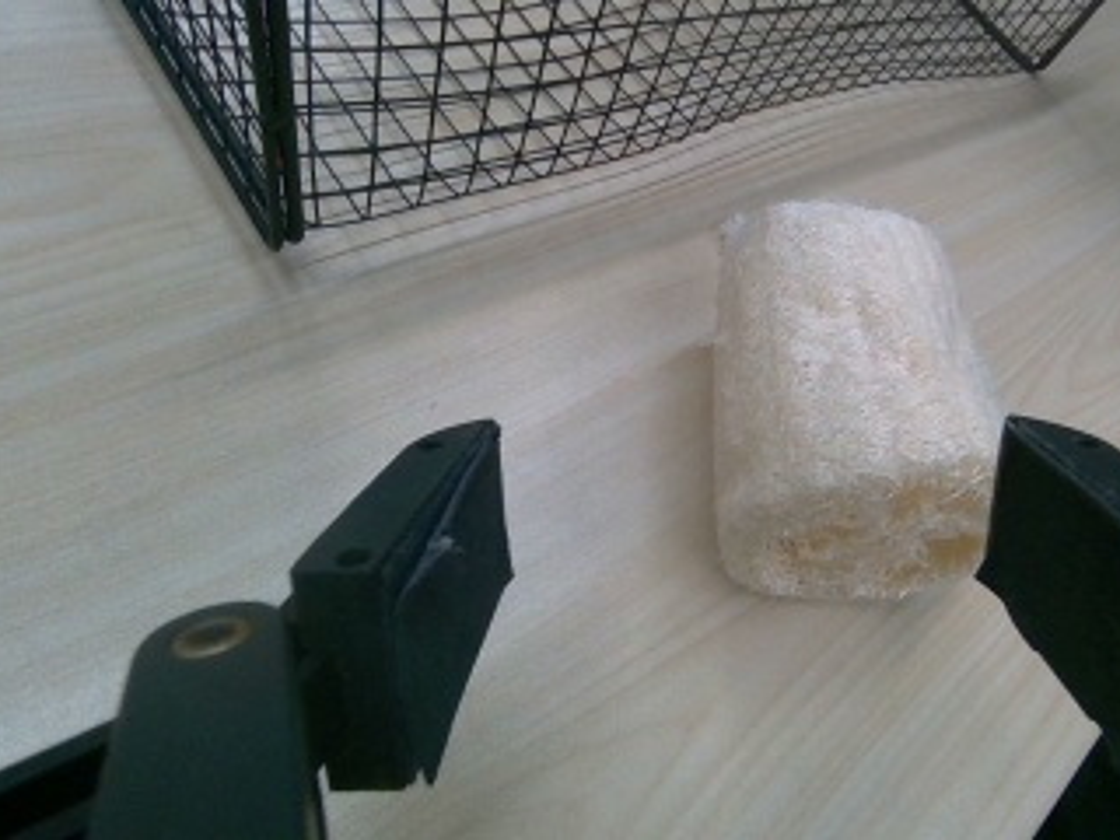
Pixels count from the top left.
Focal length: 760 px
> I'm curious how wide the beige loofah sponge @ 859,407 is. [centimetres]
Roughly 5.7 cm.
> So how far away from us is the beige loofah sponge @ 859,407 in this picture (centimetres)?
Roughly 14.4 cm.
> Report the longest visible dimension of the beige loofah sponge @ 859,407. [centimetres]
Roughly 9.1 cm.
